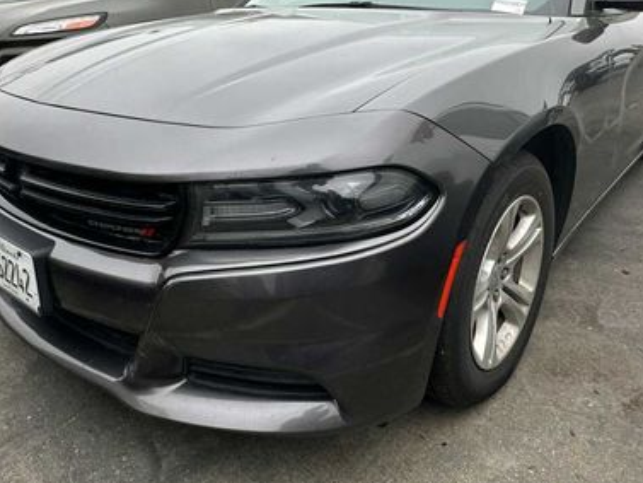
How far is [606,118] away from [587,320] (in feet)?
2.45

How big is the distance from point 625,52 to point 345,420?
6.25ft

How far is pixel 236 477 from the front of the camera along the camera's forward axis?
1.66 meters

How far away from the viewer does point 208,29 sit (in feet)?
6.95

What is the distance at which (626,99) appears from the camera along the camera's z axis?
254 centimetres

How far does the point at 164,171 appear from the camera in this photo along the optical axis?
4.21ft

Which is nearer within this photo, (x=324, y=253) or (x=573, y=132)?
(x=324, y=253)

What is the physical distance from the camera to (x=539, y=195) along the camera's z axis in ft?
6.28

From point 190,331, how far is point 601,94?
170 centimetres

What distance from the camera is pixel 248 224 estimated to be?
1310 mm

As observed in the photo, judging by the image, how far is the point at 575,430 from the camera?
5.99 feet

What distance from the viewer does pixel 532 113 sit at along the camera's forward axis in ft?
5.67

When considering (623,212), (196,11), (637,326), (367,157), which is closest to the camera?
(367,157)

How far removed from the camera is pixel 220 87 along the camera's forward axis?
1517 millimetres

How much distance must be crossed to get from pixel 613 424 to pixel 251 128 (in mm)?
1336

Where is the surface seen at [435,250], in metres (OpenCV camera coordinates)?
(0.25, 0.02, 1.39)

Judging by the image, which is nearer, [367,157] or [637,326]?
[367,157]

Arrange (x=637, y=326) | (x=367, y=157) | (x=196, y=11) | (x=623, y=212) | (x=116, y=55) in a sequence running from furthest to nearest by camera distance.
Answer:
1. (x=196, y=11)
2. (x=623, y=212)
3. (x=637, y=326)
4. (x=116, y=55)
5. (x=367, y=157)

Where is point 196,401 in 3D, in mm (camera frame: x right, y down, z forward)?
(-278, 353, 1421)

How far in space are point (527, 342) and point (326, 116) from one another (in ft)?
3.92

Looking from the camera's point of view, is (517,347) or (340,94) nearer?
(340,94)

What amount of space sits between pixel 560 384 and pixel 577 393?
6 centimetres

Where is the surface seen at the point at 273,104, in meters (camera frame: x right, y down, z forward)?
(-0.11, -0.31, 1.40)
